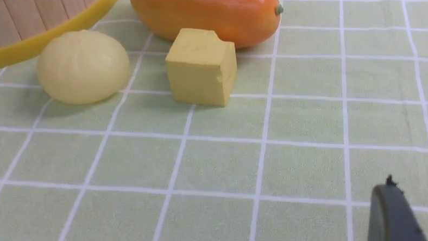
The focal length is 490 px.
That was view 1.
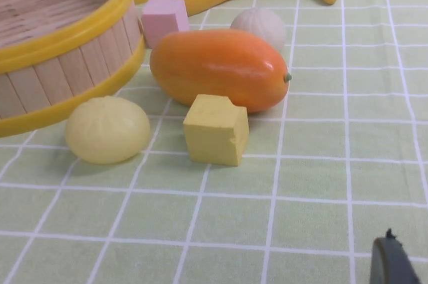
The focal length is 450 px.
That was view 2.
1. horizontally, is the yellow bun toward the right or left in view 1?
Left
